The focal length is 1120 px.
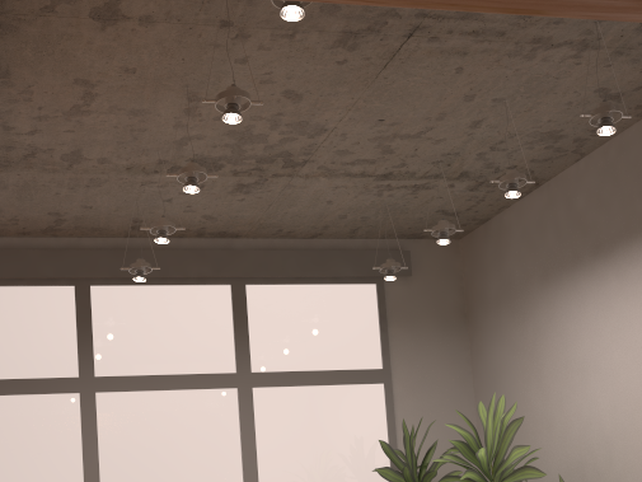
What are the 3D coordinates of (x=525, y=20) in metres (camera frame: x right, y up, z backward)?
(0.82, 0.87, -4.72)

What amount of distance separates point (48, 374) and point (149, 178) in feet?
5.11

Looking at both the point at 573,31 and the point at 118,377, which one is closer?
the point at 573,31

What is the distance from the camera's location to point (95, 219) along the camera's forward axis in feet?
22.5

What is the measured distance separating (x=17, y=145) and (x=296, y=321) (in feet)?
8.31

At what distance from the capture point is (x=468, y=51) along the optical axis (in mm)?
4961

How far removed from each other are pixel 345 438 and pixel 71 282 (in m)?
2.05

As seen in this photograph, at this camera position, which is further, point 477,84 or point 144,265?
point 144,265

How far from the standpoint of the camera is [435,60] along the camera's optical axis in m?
5.02

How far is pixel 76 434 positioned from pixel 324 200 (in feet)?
6.92

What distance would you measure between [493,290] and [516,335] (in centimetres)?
43

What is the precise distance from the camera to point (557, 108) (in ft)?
18.7

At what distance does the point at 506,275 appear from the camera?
288 inches

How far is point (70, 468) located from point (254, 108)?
2.76 meters

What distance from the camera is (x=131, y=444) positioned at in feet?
22.8

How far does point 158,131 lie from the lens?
5557 mm

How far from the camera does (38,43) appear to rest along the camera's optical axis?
4.55 metres

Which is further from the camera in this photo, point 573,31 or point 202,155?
point 202,155

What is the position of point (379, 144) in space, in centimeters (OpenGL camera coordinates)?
(30, 49, -599)

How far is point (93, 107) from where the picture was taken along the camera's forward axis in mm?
5205

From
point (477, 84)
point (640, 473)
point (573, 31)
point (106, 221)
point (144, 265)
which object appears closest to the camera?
point (573, 31)

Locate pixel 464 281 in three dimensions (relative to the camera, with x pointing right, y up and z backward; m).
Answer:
(1.00, -0.29, -7.93)

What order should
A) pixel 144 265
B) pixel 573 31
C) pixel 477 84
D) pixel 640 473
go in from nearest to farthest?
pixel 573 31
pixel 477 84
pixel 640 473
pixel 144 265
